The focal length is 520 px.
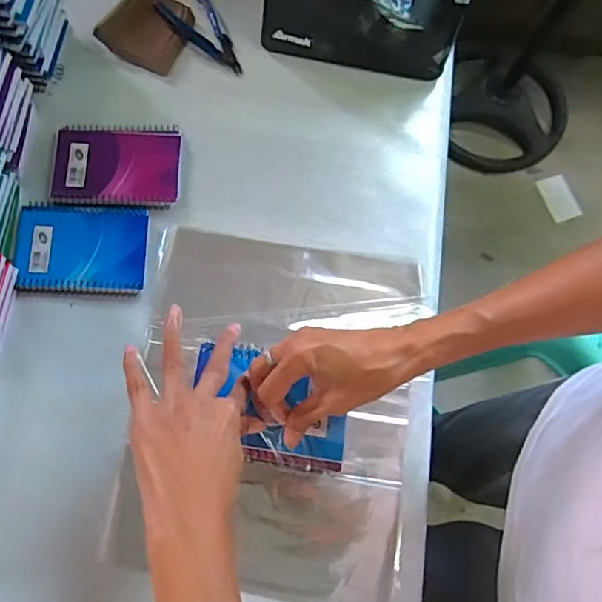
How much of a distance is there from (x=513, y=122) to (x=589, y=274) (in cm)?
147.9

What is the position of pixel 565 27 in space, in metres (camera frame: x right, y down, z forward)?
(0.734, -0.775, 1.708)

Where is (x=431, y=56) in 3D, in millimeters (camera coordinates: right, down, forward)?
(130, -254, 602)

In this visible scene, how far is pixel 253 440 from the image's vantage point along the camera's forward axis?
1.378 ft

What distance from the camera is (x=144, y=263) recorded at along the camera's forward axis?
512 mm

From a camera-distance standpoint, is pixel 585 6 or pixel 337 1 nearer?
pixel 337 1

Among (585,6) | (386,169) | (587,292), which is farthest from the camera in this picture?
(585,6)

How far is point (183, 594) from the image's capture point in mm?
262

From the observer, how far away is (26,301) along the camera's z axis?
485 millimetres

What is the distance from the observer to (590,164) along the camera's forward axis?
1.75 m

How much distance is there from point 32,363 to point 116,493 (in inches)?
5.92

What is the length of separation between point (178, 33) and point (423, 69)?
0.27 m

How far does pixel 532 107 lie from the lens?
67.36 inches

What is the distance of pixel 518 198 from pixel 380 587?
142.1 cm

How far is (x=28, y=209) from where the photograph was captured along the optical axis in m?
0.52

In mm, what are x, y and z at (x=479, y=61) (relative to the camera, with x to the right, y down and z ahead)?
(504, -697, 1705)

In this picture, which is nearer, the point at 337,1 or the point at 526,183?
the point at 337,1

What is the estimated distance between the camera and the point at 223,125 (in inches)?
22.93

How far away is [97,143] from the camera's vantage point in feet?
1.79

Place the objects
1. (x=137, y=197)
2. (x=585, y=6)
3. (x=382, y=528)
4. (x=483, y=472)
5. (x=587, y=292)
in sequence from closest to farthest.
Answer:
(x=587, y=292) < (x=382, y=528) < (x=137, y=197) < (x=483, y=472) < (x=585, y=6)

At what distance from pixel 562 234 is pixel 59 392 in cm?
151.3

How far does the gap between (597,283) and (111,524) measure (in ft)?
1.36

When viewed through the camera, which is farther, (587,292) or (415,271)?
(415,271)
